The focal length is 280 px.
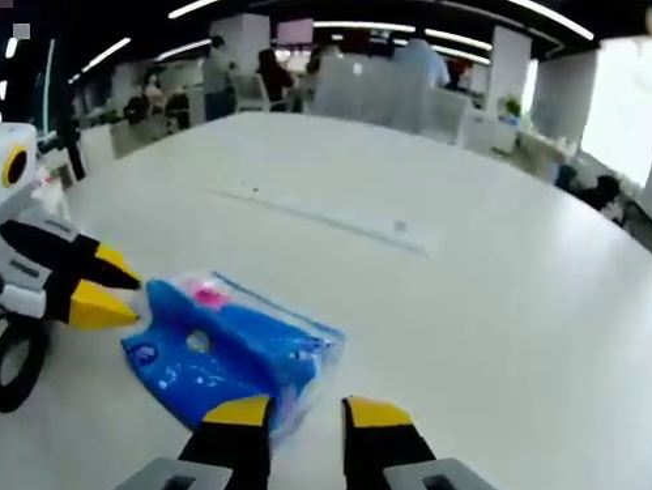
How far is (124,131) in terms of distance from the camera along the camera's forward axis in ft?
13.125

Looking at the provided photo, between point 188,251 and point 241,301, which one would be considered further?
point 188,251

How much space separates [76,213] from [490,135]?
10.152ft

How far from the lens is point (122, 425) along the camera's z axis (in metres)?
0.112

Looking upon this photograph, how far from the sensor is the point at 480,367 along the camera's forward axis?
0.558 ft

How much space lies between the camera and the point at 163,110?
352.5 cm

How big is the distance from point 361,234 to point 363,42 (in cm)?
324.1

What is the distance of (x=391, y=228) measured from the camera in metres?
0.310

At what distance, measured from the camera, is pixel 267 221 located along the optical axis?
12.12 inches

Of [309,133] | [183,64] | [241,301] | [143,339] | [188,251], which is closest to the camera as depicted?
[143,339]

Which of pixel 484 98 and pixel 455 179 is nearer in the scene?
pixel 455 179

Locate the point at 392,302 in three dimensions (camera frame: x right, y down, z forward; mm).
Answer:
(55, 46, 220)

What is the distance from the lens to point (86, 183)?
0.441 meters

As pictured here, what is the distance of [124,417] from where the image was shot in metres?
0.117

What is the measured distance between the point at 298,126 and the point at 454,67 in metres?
5.226

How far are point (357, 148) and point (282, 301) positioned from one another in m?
0.439

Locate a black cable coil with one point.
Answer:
[9,357]

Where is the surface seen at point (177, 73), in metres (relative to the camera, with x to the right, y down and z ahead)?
(-2.409, -3.024, 3.554)
